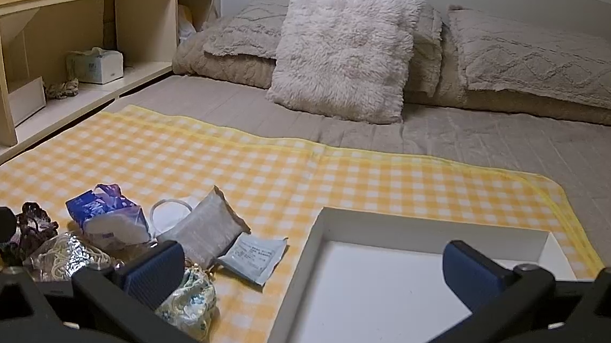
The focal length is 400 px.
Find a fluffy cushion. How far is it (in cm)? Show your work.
Pixel: (345, 47)
Opposite edges: (281, 35), (409, 61)
Span in pixels = √((409 − 281)² + (61 − 35)²) = 131 px
Actual span ≈ 34.0 cm
Distance = focal length × actual span ÷ span in pixels = 400 × 34.0 ÷ 131 = 103.8 cm
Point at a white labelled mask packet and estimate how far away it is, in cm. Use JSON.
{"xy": [253, 258], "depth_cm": 47.4}
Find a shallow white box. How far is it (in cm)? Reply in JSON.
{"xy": [366, 284], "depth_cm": 44.3}
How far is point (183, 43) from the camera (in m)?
1.160
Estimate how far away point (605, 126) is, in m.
0.974
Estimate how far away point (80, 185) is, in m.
0.560
